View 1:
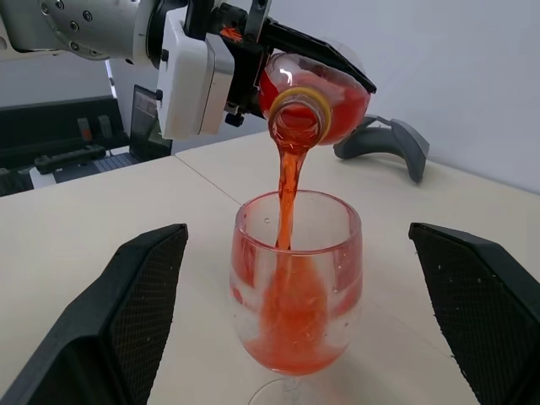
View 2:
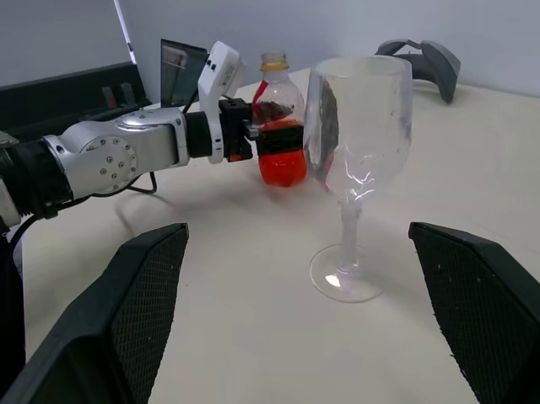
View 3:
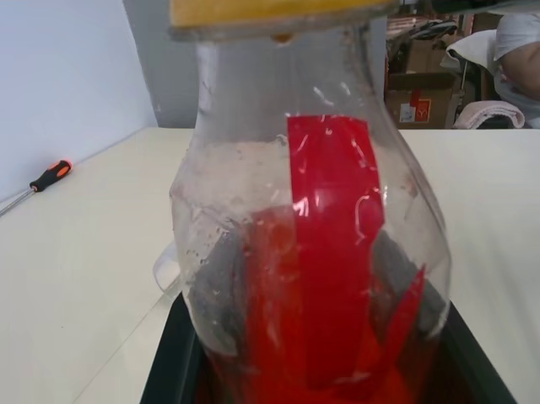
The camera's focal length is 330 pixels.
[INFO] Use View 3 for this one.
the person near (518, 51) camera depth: 874 millimetres.
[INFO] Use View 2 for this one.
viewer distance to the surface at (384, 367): 216 millimetres.
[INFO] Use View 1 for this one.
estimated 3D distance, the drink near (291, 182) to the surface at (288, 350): 83 millimetres.
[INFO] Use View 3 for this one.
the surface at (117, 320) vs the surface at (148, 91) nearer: The surface at (117, 320).
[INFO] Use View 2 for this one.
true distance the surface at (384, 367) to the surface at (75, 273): 283 millimetres.
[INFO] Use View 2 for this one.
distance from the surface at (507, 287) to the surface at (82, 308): 80 millimetres.
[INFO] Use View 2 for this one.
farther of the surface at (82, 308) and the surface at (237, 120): The surface at (237, 120).
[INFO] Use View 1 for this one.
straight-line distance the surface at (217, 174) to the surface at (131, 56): 386 millimetres.
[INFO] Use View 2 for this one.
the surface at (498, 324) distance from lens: 65 millimetres.
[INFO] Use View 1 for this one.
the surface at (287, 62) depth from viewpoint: 184 millimetres.
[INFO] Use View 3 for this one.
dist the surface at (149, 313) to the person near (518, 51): 1081 millimetres.
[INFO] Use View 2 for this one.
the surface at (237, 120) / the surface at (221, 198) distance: 100 millimetres.
